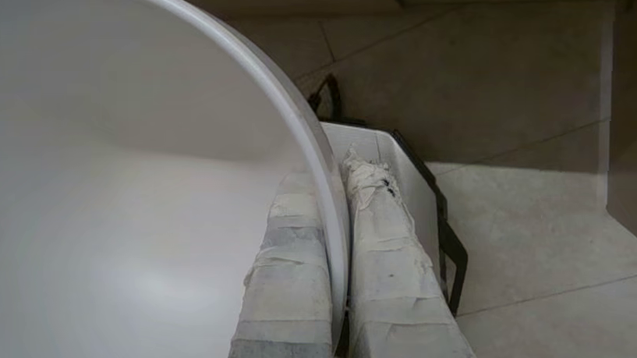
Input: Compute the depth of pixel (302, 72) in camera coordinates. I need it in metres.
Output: 1.263
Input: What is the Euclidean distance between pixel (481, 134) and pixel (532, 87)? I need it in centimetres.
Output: 14.2
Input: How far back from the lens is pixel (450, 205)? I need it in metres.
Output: 1.200
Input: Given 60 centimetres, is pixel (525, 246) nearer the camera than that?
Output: No.
